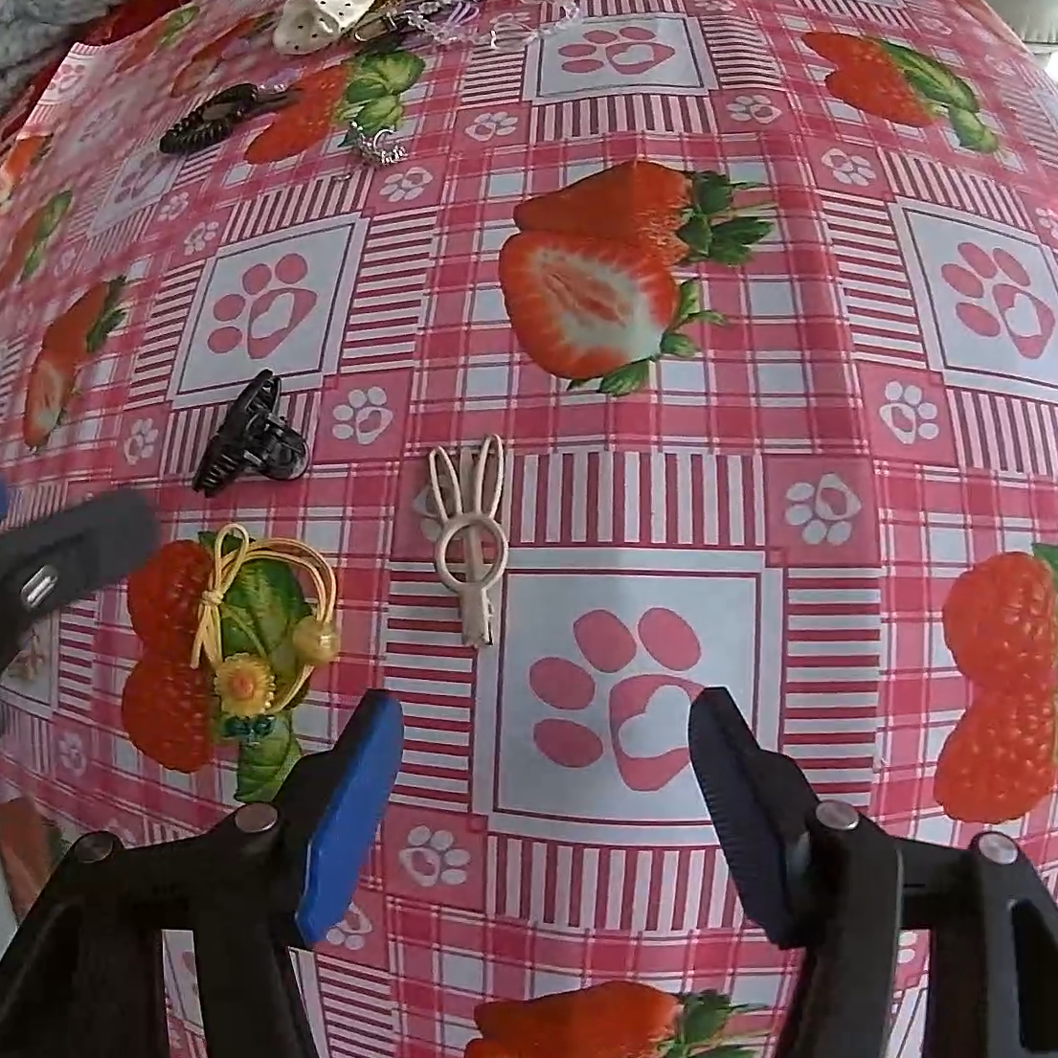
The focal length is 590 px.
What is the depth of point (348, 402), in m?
0.166
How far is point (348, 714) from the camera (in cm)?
15.0
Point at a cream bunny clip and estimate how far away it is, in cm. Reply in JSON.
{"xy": [471, 532], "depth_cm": 14.9}
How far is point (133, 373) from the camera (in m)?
0.187
